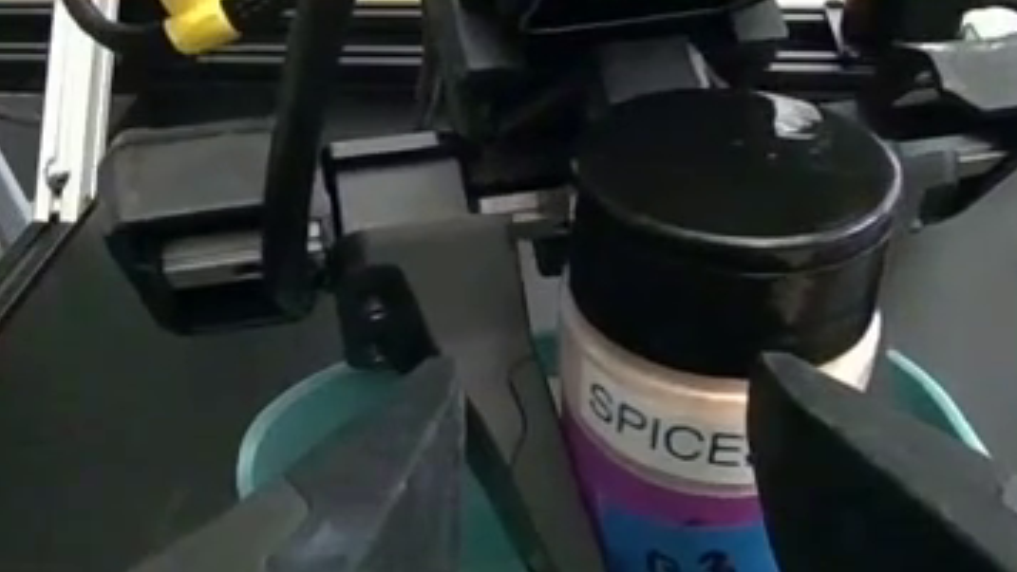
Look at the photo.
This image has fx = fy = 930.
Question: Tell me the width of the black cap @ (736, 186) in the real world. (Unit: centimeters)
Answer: 4.1

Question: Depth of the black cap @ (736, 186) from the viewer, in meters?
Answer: 0.127

